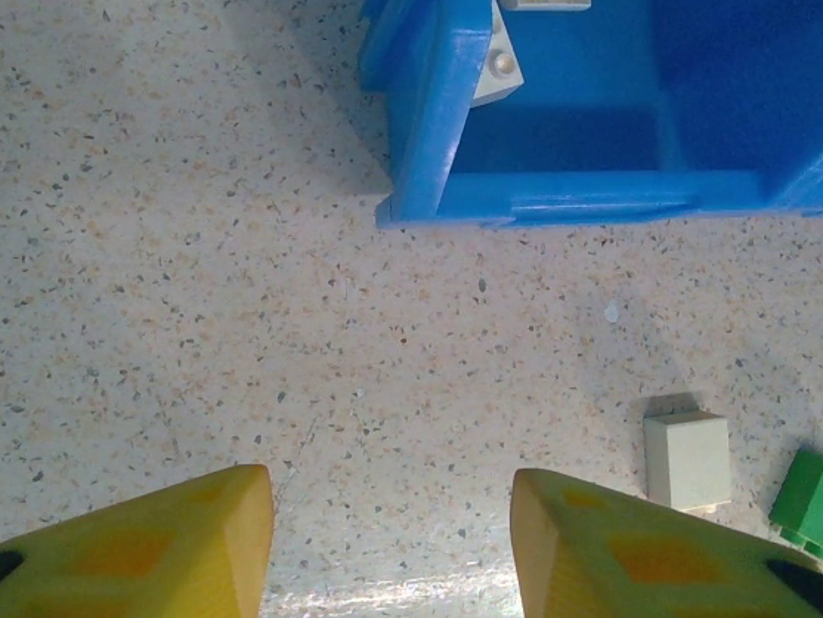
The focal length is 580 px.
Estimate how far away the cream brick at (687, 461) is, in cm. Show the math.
Actual span ≈ 3.5 cm
Edges: (647, 463), (729, 460)
Span in pixels = √((729 − 647)² + (463 − 460)²) = 82 px
Distance = focal length × actual span / span in pixels = 580 × 3.5 / 82 = 24.8 cm
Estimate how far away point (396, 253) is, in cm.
23.8
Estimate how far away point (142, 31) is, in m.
0.218
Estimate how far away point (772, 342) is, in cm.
27.8
